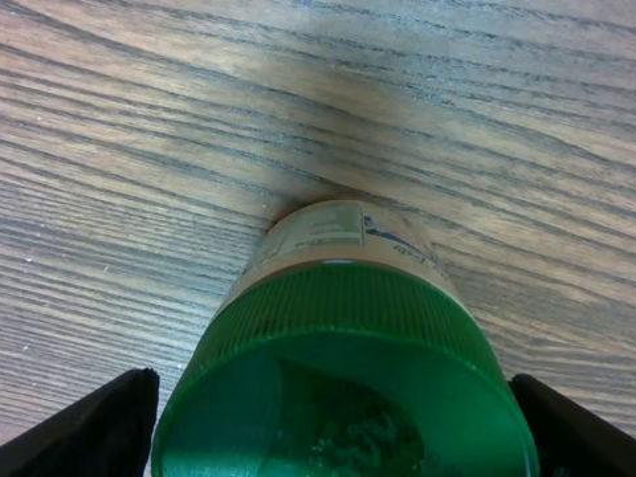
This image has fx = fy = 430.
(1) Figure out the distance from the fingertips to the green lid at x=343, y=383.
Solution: About 3.0 cm.
